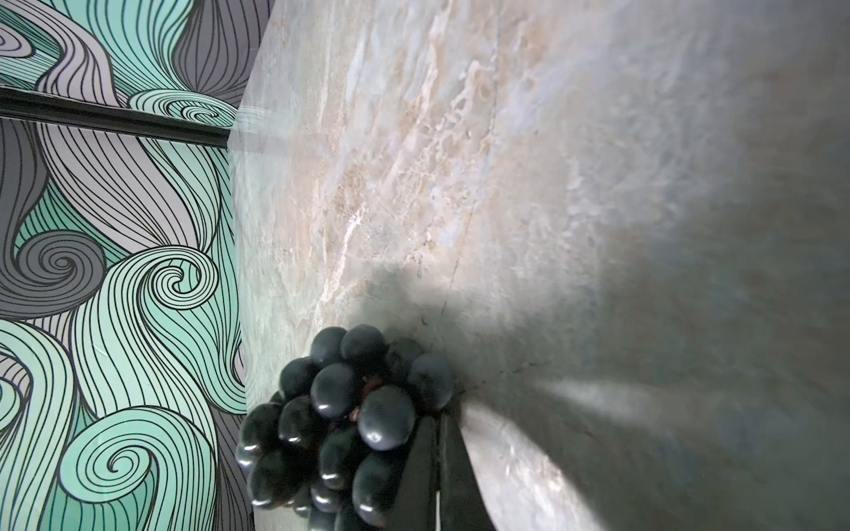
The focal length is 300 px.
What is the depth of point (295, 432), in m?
0.11
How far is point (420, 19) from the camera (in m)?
0.12
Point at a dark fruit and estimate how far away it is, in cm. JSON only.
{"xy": [388, 412], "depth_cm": 9.4}
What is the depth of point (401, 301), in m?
0.14
